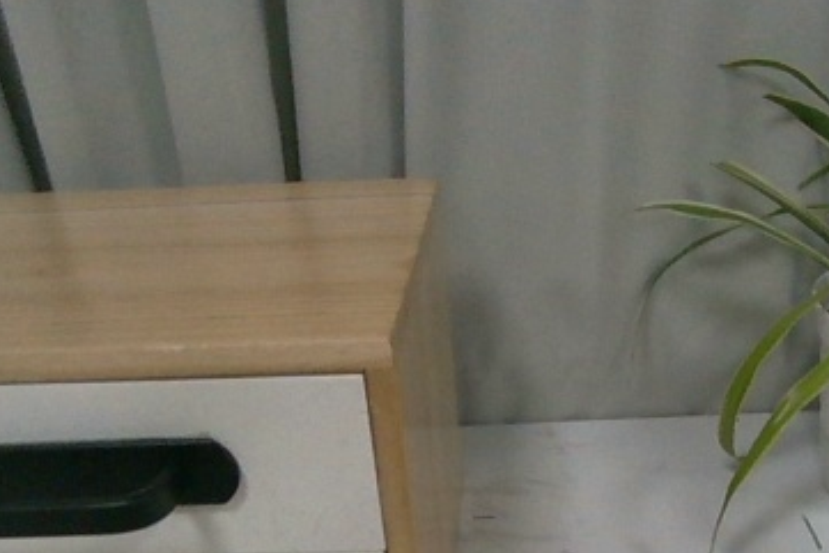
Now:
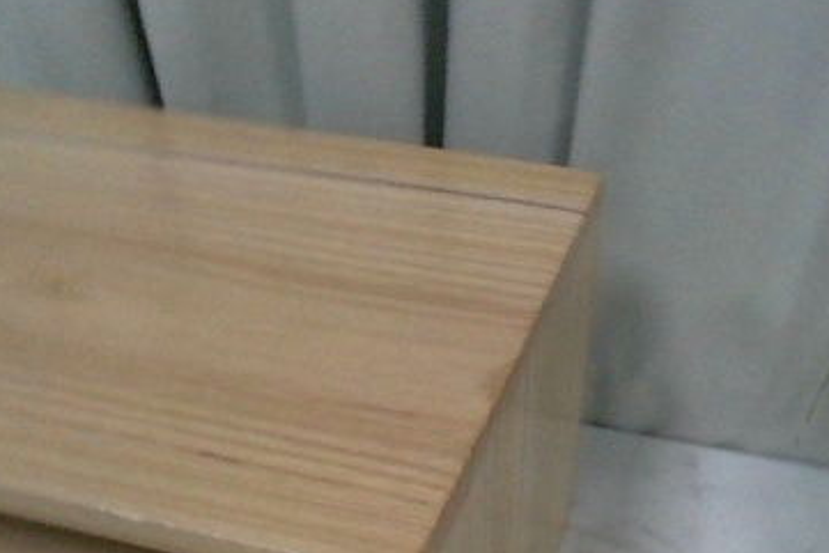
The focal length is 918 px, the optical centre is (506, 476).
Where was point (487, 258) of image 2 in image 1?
[369, 219]
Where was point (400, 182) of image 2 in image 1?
[283, 198]
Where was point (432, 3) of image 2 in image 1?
[276, 82]
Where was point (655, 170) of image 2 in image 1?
[471, 183]
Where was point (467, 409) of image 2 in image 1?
[389, 276]
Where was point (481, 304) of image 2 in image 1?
[375, 237]
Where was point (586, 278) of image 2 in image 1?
[440, 251]
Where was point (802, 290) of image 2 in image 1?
[601, 259]
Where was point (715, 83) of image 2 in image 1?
[501, 107]
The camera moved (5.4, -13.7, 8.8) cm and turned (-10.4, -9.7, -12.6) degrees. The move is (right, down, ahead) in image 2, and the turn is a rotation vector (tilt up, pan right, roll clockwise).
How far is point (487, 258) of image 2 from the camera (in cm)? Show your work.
Same point in image 1: (369, 219)
Lens distortion: small
With the camera's turn undone = (369, 219) rotated by (10.4, 9.7, 12.6) degrees = (603, 22)
Shift in y = 22 - 258 = -236 px
Pixels from centre = 22 - 476 = -454 px
Depth = (focal length * move down - pixels from centre * move ahead) / shift = (918 * (-13.7) - (-454) * 8.8) / (-236) = (-12576.6 - (-3995.2)) / (-236) = -8581.4 / (-236) = 36.4 cm
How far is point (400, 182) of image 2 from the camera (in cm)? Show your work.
Same point in image 1: (283, 198)
Lens distortion: small
With the camera's turn undone = (283, 198) rotated by (10.4, 9.7, 12.6) degrees = (519, -16)
Shift in y = -16 - 182 = -198 px
Pixels from centre = -16 - 476 = -492 px
Depth = (focal length * move down - pixels from centre * move ahead) / shift = (918 * (-13.7) - (-492) * 8.8) / (-198) = (-12576.6 - (-4329.6)) / (-198) = -8247 / (-198) = 41.7 cm
